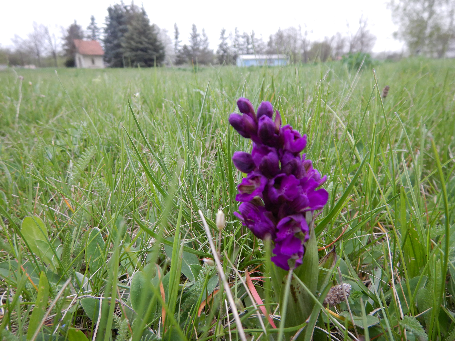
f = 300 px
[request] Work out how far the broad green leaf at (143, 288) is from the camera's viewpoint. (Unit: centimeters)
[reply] 15.4 cm from the camera.
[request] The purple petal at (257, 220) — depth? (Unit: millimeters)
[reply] Close to 136 mm.
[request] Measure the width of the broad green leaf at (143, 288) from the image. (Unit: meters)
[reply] It measures about 0.012 m.
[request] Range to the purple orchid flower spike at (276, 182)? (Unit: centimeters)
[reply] I'd say 13.5 cm.
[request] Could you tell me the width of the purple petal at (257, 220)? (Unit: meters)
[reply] About 0.011 m.
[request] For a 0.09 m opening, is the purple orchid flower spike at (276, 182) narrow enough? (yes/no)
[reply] yes
